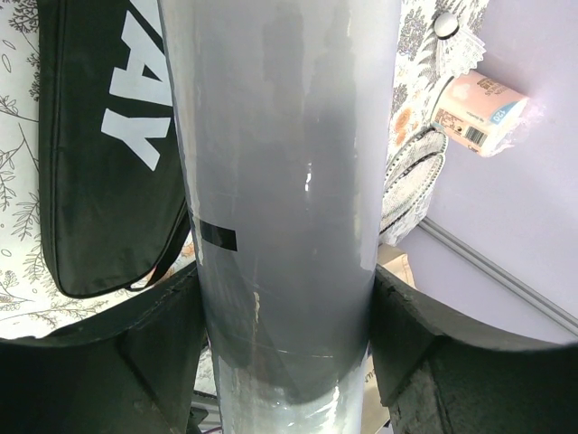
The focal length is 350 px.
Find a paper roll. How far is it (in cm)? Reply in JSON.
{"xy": [476, 110], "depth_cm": 54.9}
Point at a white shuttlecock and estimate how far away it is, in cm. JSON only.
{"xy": [461, 49], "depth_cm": 46.3}
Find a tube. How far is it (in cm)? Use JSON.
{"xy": [282, 83], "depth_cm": 7.4}
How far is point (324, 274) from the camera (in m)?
0.096
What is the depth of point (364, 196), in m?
0.093
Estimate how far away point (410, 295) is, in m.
0.101
